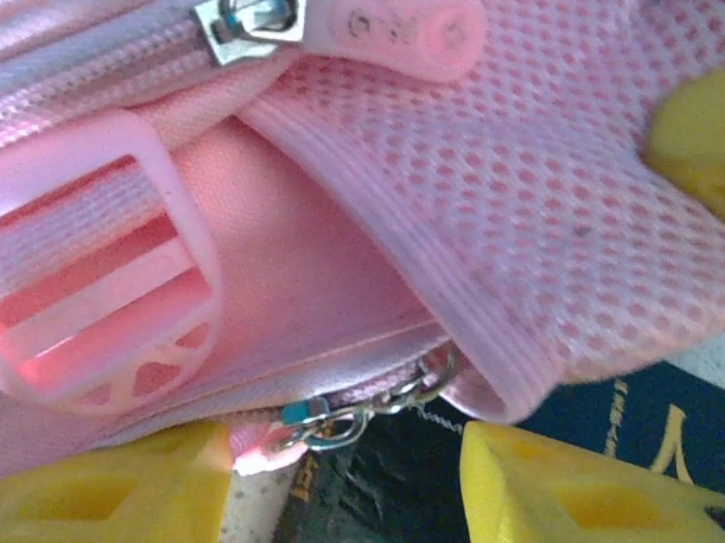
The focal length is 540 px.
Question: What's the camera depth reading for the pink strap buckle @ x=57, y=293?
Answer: I'd estimate 65 mm.

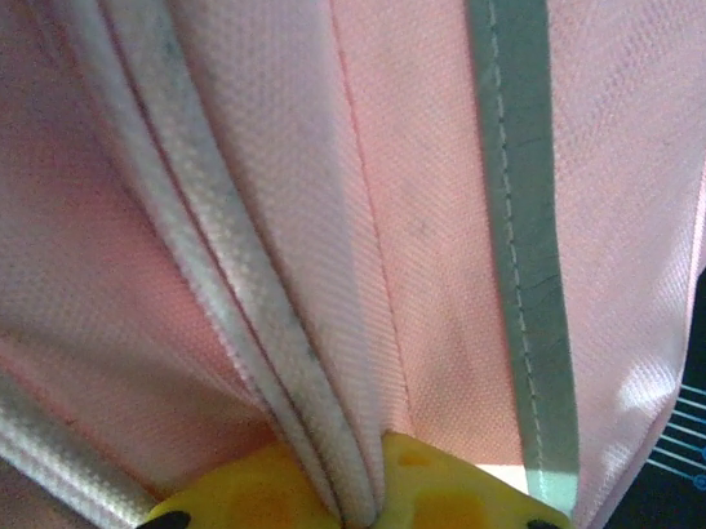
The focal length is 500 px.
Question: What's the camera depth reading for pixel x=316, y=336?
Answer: I'd estimate 66 mm.

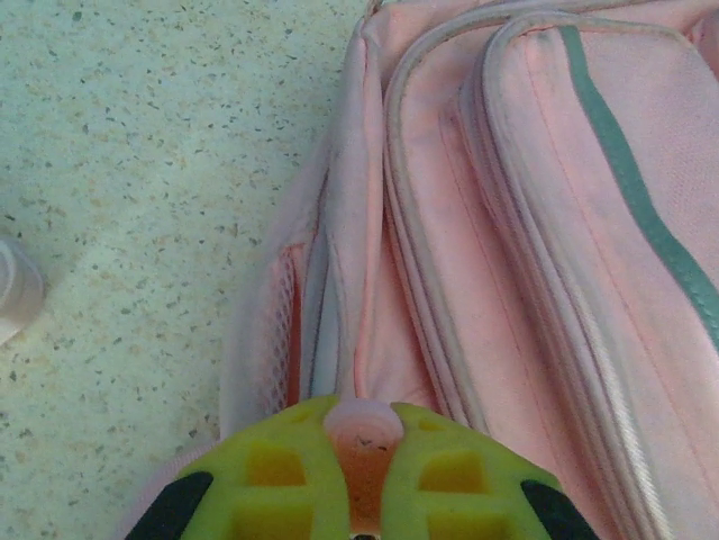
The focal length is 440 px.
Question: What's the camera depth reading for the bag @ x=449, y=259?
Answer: I'd estimate 141 mm.

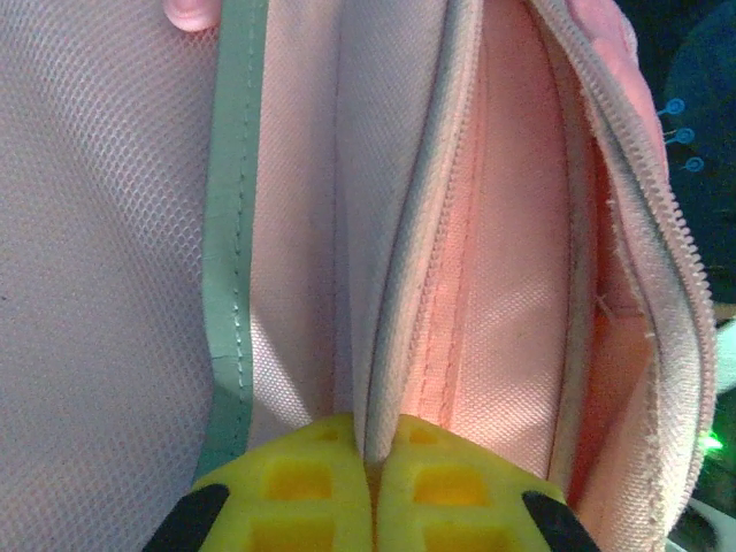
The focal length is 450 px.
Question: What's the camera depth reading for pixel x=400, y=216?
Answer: I'd estimate 81 mm.

